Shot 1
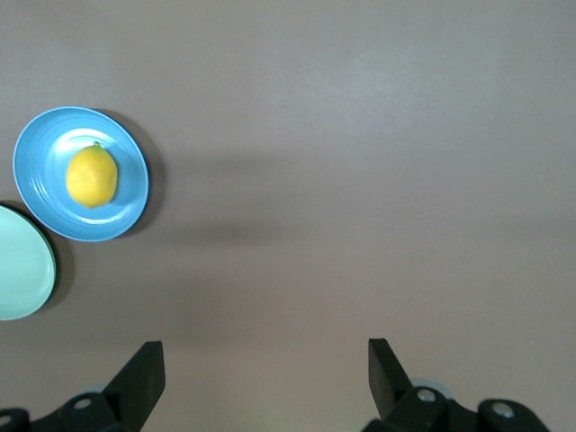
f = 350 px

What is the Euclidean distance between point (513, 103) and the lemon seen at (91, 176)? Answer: 586 mm.
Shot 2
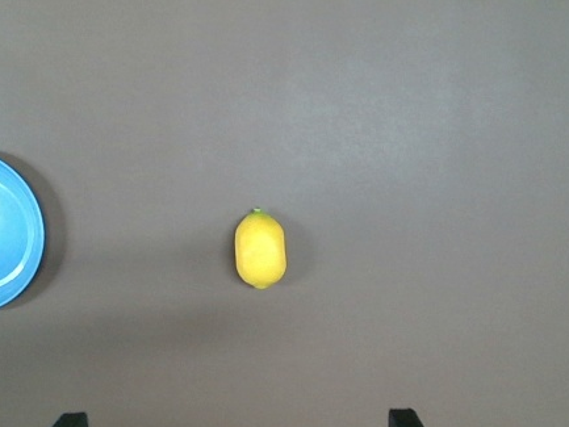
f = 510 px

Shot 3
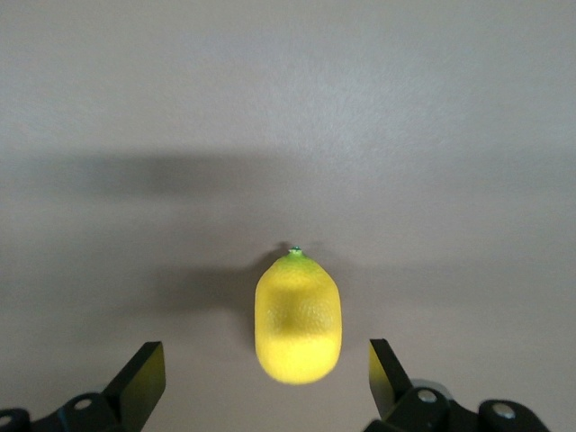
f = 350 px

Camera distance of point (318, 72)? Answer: 230 mm.
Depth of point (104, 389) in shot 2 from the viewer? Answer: 626 mm.
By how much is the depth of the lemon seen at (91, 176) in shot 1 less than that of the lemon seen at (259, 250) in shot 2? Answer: 90 mm.
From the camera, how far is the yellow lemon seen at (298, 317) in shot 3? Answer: 201 mm.
